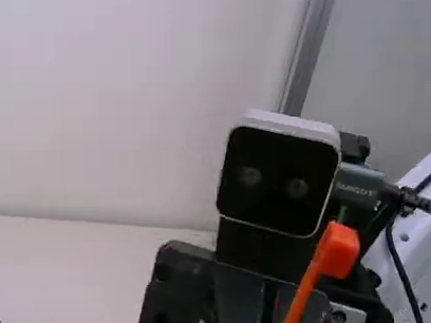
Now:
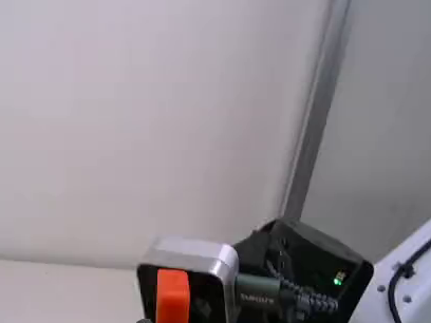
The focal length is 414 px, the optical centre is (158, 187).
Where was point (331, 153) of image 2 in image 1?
[315, 110]
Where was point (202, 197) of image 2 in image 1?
[185, 152]
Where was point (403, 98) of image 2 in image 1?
[389, 55]
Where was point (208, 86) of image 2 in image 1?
[194, 36]
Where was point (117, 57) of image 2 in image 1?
[100, 2]
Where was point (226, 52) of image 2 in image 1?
[214, 0]
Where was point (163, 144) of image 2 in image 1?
[146, 96]
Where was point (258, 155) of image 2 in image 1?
[242, 110]
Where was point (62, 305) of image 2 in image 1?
[44, 258]
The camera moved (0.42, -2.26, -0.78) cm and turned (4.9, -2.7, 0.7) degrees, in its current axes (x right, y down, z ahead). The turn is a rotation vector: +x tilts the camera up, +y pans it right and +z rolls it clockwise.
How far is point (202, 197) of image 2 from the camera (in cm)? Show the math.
Match in image 1: (185, 152)
Lens distortion: small
With the camera's turn undone = (185, 152) rotated by (-4.9, 2.7, -0.7) degrees = (204, 187)
Disparity in y = 187 − 197 = -10 px
Pixels from centre = 187 − 187 = 0 px
Depth = (focal length × move down − pixels from centre × move ahead) ÷ disparity = (414 × (-2.26) − 0 × (-0.78)) ÷ (-10) = (-935.64 − 0) ÷ (-10) = -935.64 ÷ (-10) = 93.6 cm
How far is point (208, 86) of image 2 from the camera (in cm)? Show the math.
Match in image 1: (194, 36)
Lens distortion: small
With the camera's turn undone = (194, 36) rotated by (-4.9, 2.7, -0.7) degrees = (211, 74)
Disparity in y = 74 − 86 = -12 px
Pixels from centre = 74 − 187 = -113 px
Depth = (focal length × move down − pixels from centre × move ahead) ÷ disparity = (414 × (-2.26) − (-113) × (-0.78)) ÷ (-12) = (-935.64 − 88.14) ÷ (-12) = -1023.78 ÷ (-12) = 85.3 cm
